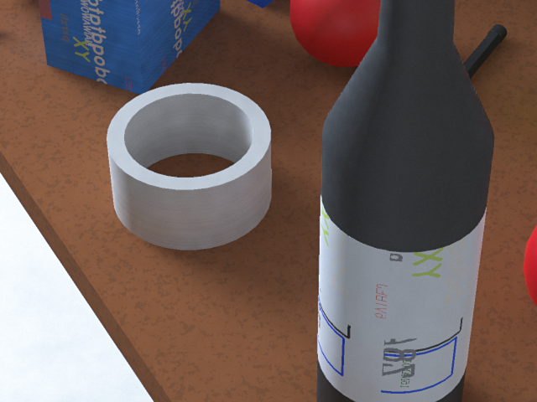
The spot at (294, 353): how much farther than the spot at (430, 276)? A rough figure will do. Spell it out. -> Fourteen centimetres
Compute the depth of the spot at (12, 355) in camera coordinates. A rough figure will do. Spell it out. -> One hundred ninety-nine centimetres
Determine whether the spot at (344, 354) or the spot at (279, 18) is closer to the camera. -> The spot at (344, 354)
